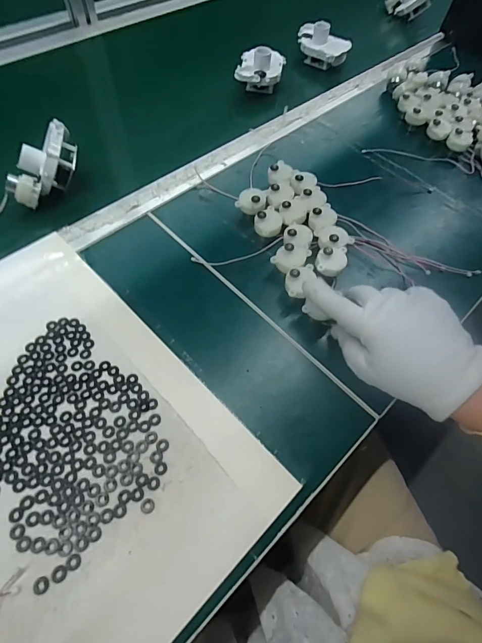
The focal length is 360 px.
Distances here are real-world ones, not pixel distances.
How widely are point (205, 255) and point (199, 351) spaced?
0.396 ft

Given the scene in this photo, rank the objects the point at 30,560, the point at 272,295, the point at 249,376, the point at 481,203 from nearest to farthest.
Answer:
the point at 30,560
the point at 249,376
the point at 272,295
the point at 481,203

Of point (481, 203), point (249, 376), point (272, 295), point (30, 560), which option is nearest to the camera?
point (30, 560)

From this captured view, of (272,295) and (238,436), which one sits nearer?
(238,436)

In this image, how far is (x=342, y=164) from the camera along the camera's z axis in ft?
1.655

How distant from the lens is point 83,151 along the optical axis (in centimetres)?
83.9

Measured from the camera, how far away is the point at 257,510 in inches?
11.36

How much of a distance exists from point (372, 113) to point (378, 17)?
397 mm

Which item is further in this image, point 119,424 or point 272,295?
point 272,295

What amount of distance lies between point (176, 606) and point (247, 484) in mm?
94

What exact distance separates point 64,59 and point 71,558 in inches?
33.52

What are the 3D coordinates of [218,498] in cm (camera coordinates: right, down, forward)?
(-1.8, 14.2, 29.1)

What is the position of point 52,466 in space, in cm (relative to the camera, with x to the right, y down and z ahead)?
(-15.3, 11.8, 29.6)

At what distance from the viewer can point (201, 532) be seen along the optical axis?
0.914ft

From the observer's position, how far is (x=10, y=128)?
0.718 m

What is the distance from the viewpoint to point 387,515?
1.455 feet

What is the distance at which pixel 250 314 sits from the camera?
383 mm

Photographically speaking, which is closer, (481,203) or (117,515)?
(117,515)

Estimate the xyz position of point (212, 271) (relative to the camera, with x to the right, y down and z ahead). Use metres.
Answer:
(-0.031, -0.056, 0.407)

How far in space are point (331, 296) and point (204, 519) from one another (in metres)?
0.214

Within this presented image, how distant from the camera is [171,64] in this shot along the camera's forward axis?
2.828ft

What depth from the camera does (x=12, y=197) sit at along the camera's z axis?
41.6 cm

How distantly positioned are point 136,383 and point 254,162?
0.341 m
